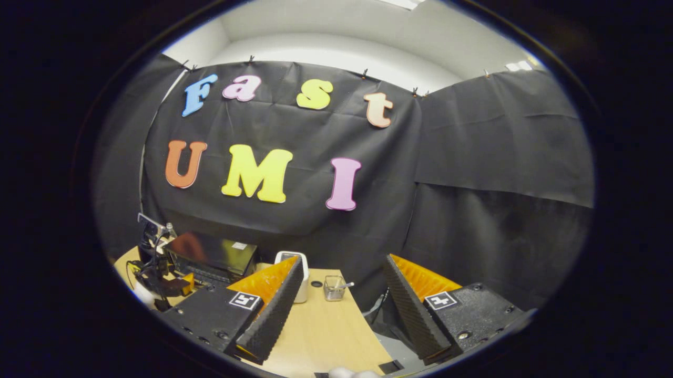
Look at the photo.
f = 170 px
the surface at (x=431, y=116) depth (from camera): 91.0cm
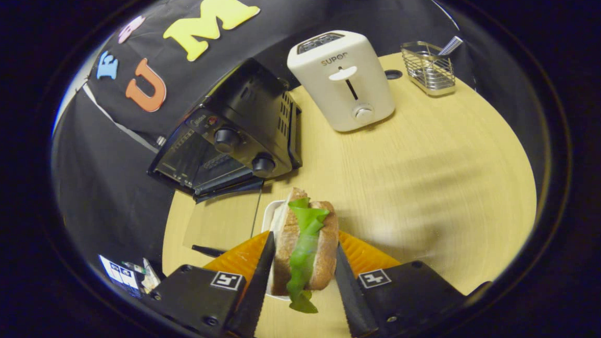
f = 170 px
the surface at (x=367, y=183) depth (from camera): 21.5cm
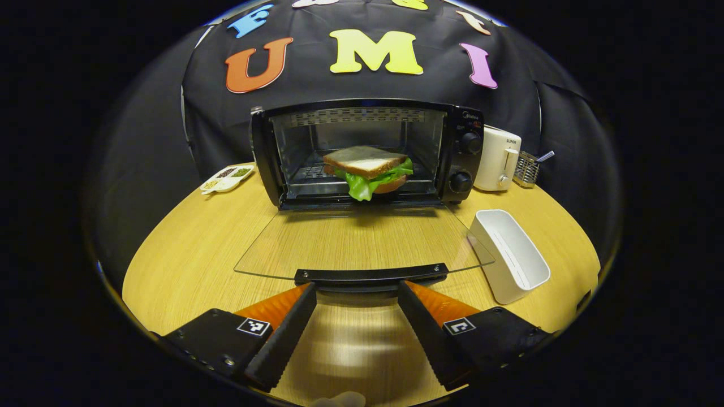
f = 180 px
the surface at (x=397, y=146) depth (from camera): 41.0cm
